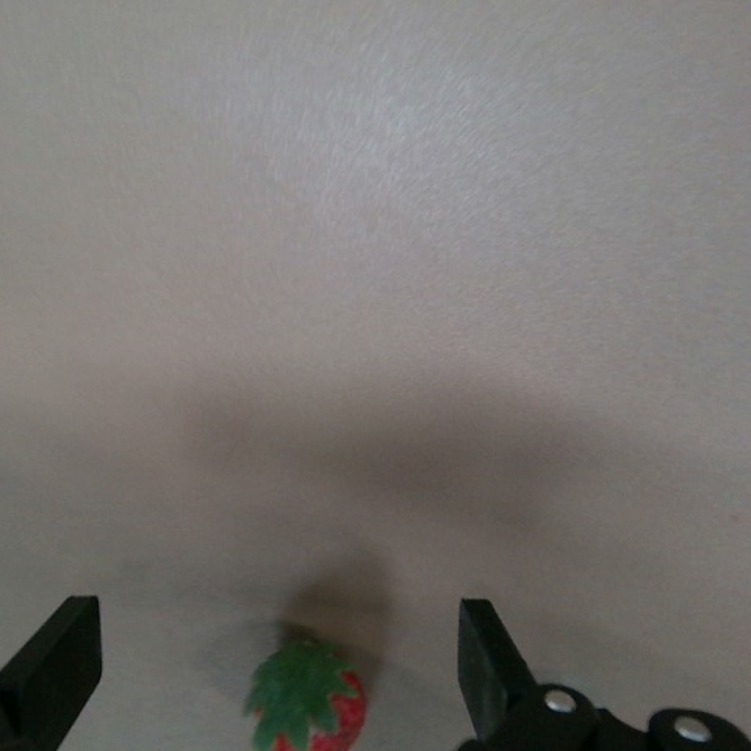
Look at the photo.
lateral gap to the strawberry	0.8 centimeters to the right
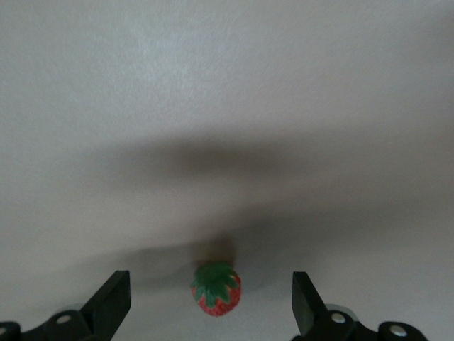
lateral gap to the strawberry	0.3 centimeters to the right
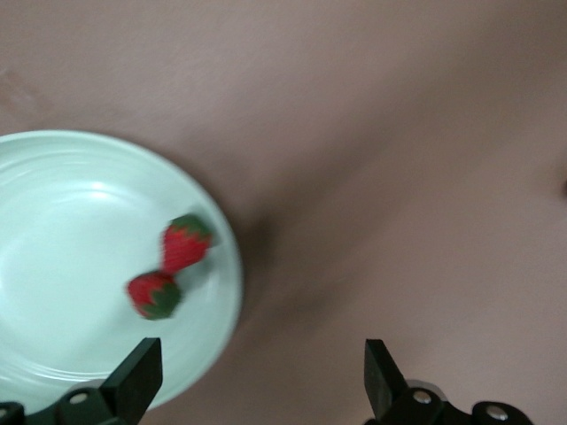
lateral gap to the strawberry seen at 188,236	5.2 centimeters to the left
